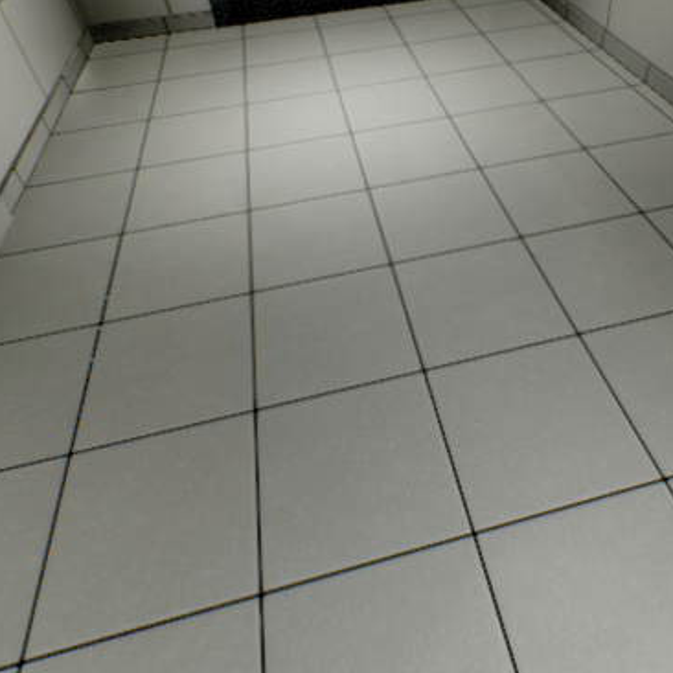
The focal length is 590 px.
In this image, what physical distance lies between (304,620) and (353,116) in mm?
2288

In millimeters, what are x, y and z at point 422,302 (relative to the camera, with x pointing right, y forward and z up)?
(295, 1977, 121)

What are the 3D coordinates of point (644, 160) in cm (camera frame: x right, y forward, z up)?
(134, 231, 76)

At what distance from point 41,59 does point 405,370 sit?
277 centimetres

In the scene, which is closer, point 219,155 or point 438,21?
point 219,155

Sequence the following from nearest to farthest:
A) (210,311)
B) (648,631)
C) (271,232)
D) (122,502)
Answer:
(648,631) → (122,502) → (210,311) → (271,232)

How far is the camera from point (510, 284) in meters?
1.96

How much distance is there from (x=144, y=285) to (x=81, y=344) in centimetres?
29

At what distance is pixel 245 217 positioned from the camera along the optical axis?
2.45m

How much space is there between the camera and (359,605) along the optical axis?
4.63 ft

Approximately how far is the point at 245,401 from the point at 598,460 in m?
1.00

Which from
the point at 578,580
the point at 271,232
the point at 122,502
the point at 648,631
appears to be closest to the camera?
the point at 648,631

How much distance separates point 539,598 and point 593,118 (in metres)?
2.20

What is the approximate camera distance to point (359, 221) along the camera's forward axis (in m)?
2.32

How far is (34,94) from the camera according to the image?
122 inches

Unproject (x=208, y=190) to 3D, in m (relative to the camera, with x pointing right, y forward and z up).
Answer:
(-0.55, 2.63, 0.65)

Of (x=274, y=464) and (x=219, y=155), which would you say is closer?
(x=274, y=464)

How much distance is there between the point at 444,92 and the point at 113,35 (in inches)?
96.0

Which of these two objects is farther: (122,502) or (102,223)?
(102,223)

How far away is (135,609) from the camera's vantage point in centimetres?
151

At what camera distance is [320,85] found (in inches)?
126

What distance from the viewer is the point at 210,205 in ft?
8.36

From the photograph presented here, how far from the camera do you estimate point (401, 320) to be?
1.94 metres
